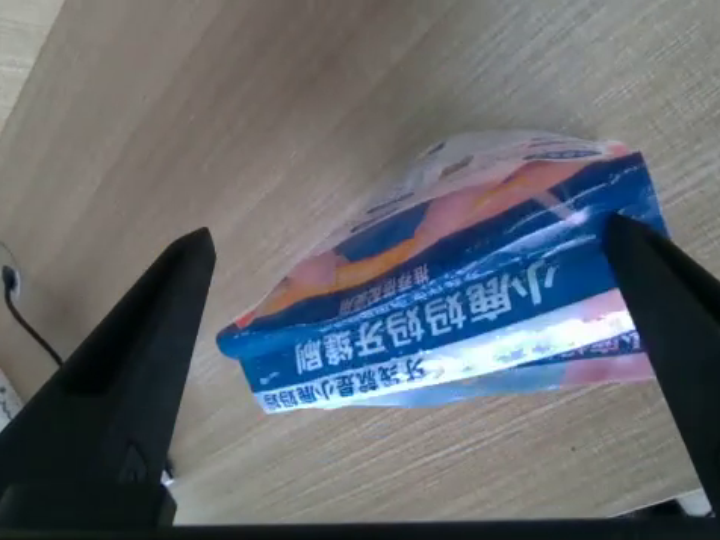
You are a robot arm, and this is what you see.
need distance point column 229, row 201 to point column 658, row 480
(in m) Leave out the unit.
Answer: 0.320
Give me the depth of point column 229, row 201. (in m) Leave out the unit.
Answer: 0.369
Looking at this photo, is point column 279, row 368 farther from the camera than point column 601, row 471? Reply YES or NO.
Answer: NO.
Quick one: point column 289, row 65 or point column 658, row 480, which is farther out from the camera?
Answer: point column 289, row 65
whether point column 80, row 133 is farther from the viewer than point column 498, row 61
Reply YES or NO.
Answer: YES.
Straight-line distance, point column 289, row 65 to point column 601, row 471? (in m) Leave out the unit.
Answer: 0.304
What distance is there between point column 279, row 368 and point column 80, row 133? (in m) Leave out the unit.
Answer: 0.363
